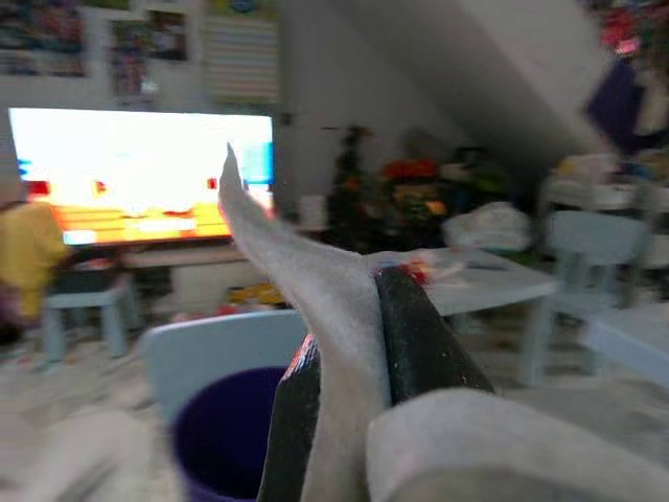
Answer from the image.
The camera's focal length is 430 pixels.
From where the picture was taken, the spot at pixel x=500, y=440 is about 60 millimeters away.
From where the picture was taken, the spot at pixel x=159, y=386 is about 773 millimeters away.
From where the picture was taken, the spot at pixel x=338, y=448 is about 67 millimeters away.
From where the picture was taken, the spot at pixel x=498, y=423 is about 61 millimeters away.
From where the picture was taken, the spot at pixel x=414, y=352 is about 71 millimeters away.
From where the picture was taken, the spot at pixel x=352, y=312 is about 76 millimeters away.
